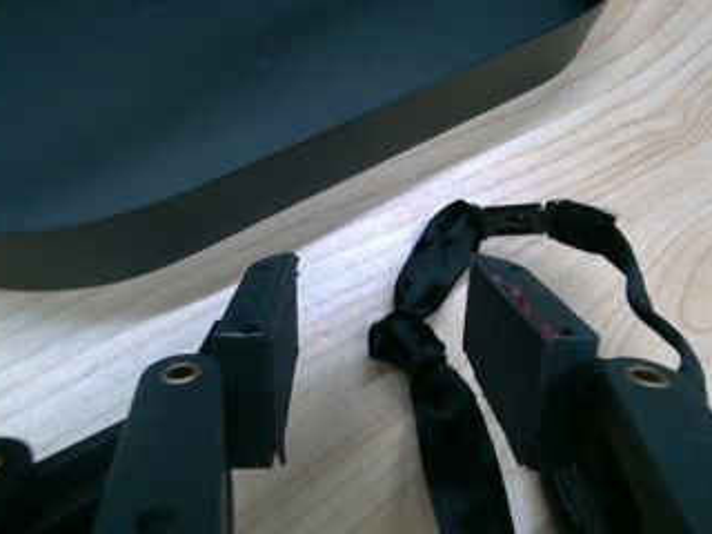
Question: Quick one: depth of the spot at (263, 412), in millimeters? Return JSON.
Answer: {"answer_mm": 75}

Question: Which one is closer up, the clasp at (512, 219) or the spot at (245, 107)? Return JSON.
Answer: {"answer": "clasp at (512, 219)"}

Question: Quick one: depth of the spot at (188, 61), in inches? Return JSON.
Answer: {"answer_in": 6.8}

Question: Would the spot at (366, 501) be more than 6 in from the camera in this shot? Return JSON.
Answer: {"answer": false}

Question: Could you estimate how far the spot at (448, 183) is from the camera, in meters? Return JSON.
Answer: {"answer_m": 0.163}

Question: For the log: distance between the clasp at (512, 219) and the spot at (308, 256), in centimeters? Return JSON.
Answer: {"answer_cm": 5.9}

